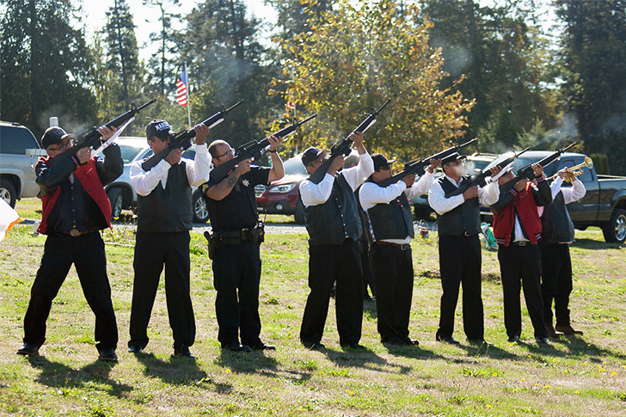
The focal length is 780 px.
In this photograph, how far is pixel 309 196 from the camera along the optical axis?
26.3ft

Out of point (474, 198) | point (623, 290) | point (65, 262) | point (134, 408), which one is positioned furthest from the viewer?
point (623, 290)

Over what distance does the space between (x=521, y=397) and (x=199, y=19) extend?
5391 cm

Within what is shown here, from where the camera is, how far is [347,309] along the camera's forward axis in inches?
328

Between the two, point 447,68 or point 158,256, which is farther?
point 447,68

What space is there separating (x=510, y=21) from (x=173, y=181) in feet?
163

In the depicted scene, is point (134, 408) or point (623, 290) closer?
point (134, 408)

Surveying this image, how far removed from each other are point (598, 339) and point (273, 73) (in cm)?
4638

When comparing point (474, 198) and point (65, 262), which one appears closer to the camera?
point (65, 262)

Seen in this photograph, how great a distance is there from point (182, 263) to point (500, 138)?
3972 centimetres

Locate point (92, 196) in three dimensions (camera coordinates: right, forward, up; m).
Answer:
(-1.94, 6.89, 0.11)

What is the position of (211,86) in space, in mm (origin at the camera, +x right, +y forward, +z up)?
(-7128, 55188, 8614)

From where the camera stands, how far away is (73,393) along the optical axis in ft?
18.7

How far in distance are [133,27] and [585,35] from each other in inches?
1366

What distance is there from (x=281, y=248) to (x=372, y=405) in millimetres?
10080

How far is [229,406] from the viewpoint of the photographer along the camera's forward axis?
5773mm

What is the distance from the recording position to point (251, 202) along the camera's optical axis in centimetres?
795

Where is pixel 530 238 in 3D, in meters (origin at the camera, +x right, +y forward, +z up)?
(2.62, 9.44, -0.36)

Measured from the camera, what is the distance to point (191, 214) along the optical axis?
24.1 feet

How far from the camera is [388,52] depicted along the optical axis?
867 inches

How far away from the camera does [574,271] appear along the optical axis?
625 inches

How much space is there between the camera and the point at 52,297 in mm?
6891

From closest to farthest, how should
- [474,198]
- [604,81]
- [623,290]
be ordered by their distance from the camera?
[474,198] → [623,290] → [604,81]
